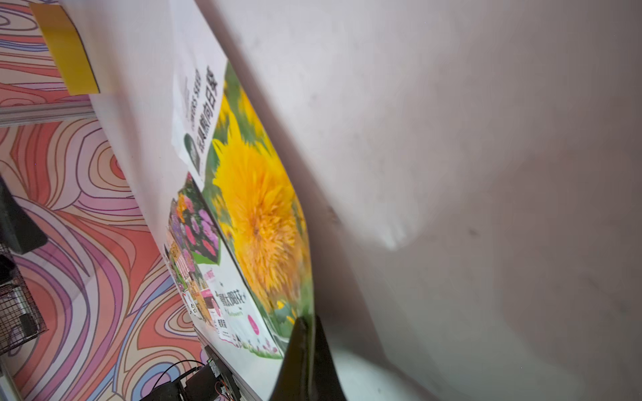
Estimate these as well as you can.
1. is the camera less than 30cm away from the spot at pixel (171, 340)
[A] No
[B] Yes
A
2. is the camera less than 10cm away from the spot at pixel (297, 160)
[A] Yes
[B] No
A
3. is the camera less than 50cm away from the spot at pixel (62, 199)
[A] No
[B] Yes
A
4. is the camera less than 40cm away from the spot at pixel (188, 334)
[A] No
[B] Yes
A
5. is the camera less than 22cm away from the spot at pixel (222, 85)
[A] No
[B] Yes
B
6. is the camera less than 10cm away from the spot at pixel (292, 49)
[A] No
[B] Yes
B
